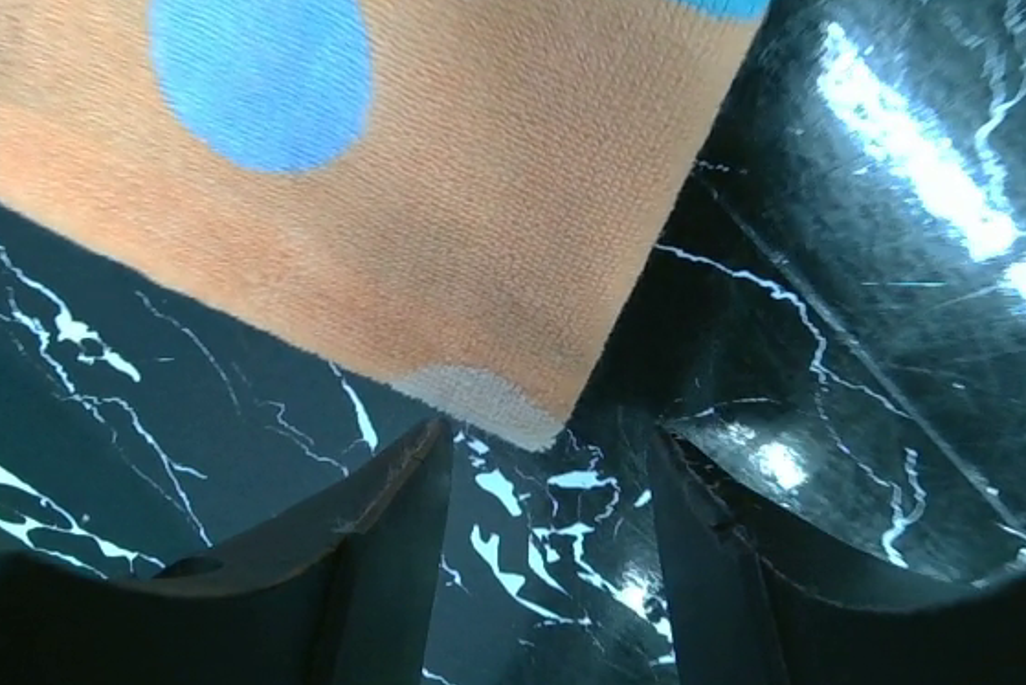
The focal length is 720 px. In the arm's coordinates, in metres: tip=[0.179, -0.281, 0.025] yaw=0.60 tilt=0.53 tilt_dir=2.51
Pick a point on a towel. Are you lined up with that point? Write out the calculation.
Towel: at (399, 133)
Spot straight below the gripper: (551, 438)
Gap right in the image ≈ -0.029 m
Gap up in the image ≈ 0.061 m
Image right, in the arm's axes = (cos(yaw), sin(yaw)) = (cos(0.60), sin(0.60)) = (0.825, 0.565)
Image up, in the arm's axes = (-sin(yaw), cos(yaw)) = (-0.565, 0.825)
Move = gap right × image right + gap up × image up = -0.029 × (0.825, 0.565) + 0.061 × (-0.565, 0.825) = (-0.058, 0.034) m
Goal = tip + move = (0.179, -0.281) + (-0.058, 0.034) = (0.121, -0.247) m
Length of the move = √((-0.058)² + 0.034²) = 0.067 m
Lined up (within 0.02 m)? 0.067 ≥ 0.02, so no
